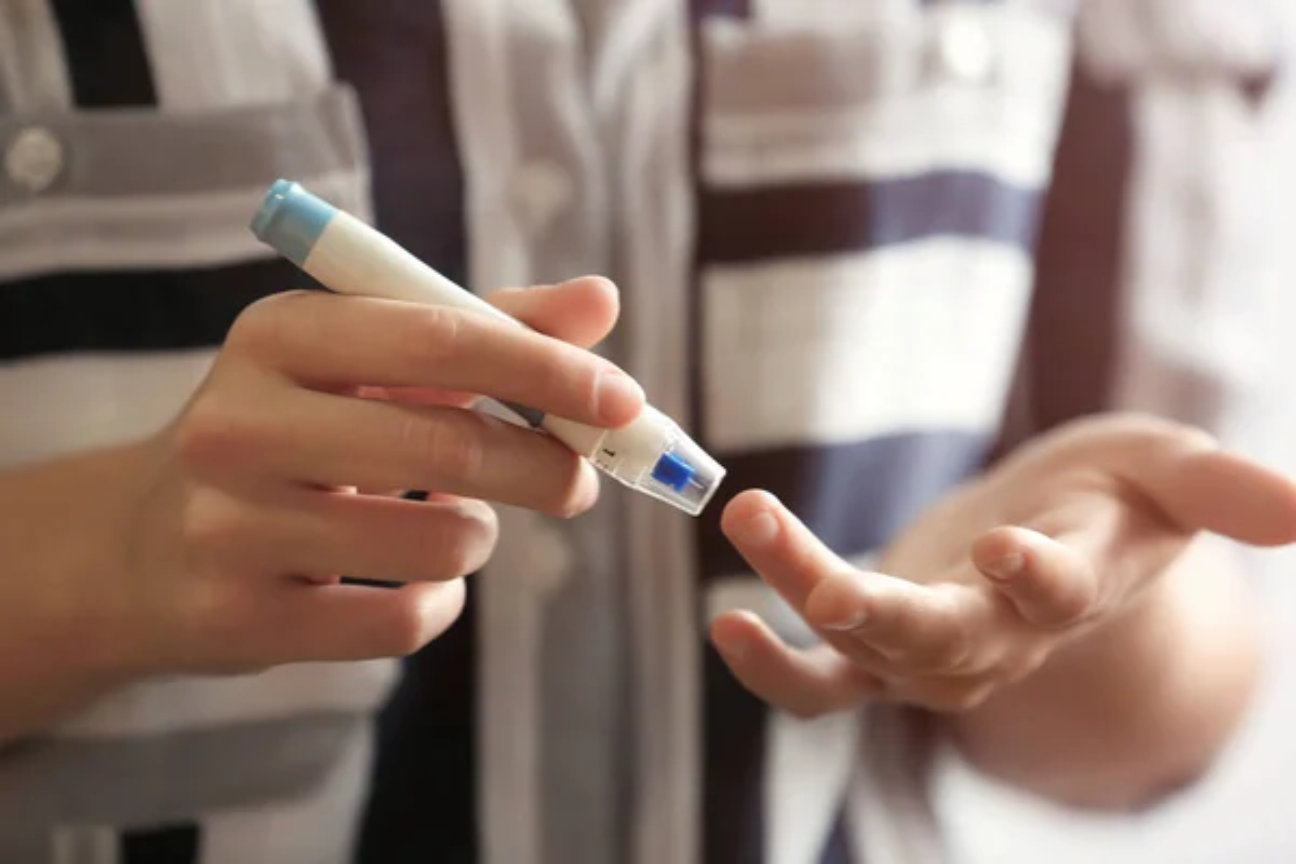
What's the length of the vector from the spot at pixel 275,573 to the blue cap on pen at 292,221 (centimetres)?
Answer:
7.6 cm.
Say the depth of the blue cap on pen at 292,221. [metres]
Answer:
0.375 m.
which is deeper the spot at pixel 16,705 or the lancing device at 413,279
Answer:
The spot at pixel 16,705.
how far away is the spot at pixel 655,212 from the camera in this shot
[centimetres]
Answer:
51.7 cm.
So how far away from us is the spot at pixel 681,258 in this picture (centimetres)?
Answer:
51.8 cm.
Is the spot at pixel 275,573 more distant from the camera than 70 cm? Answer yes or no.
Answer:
No.
